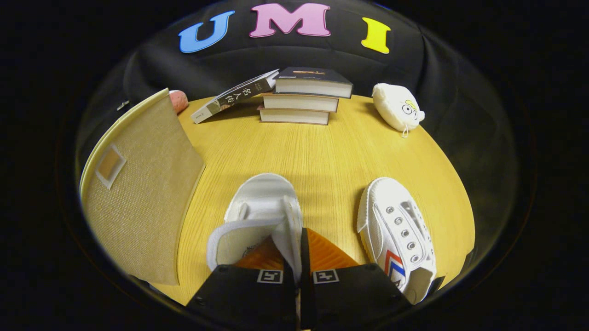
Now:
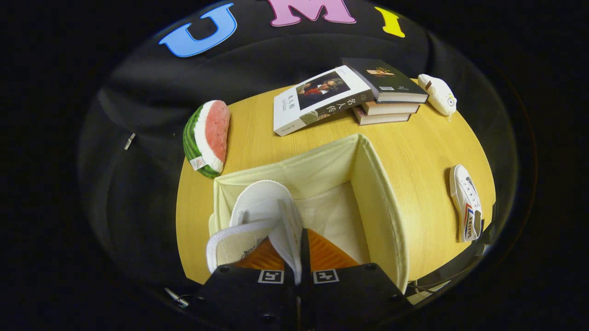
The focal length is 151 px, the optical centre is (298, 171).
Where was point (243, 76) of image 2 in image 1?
[213, 78]
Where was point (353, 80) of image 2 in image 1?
[264, 76]
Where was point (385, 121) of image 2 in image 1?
[292, 120]
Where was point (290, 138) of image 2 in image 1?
[200, 126]
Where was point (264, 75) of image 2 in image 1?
[229, 80]
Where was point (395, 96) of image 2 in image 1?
[297, 86]
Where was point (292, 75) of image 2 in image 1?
hidden
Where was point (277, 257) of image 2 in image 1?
on the gripper
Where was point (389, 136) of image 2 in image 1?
[285, 134]
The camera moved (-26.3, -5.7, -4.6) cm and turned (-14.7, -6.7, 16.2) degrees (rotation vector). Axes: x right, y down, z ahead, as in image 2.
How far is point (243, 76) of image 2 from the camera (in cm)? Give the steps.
In image 1: (213, 78)
Lens distortion: too large to triangulate
Depth by eye ≈ 45.6 cm
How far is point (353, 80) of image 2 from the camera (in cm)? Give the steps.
In image 1: (264, 76)
Lens distortion: too large to triangulate
Depth by eye ≈ 28.0 cm
